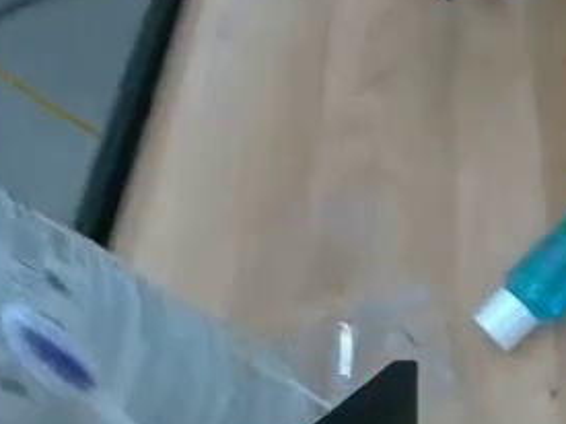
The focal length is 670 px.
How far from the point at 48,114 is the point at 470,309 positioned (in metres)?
2.494

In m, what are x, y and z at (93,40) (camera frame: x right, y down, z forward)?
(-0.673, -0.629, 2.743)

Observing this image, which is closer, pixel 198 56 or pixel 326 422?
pixel 326 422

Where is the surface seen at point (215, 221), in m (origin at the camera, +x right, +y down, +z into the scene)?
(-0.040, 0.007, 0.444)

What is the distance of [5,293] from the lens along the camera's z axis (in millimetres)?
204

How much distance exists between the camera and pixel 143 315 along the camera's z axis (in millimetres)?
248

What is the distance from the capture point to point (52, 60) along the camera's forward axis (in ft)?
9.287

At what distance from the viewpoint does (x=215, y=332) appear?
289 millimetres

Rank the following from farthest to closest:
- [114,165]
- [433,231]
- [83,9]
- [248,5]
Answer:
[83,9]
[248,5]
[114,165]
[433,231]

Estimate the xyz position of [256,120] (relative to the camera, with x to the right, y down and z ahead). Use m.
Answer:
(-0.015, -0.062, 0.476)

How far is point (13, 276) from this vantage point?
208 mm

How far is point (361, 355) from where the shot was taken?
1.076 feet

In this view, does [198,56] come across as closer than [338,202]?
No

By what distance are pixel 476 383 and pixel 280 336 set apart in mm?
117

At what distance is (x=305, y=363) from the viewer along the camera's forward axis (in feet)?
1.134

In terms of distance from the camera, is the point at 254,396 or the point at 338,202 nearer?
the point at 254,396

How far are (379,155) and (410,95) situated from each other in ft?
0.147

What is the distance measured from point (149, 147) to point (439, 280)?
0.918 feet

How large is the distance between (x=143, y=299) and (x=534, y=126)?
0.710 feet

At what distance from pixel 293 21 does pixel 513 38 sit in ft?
0.611

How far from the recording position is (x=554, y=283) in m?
0.268

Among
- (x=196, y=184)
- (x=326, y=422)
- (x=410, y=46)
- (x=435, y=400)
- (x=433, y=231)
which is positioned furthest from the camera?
(x=196, y=184)

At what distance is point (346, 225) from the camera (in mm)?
379
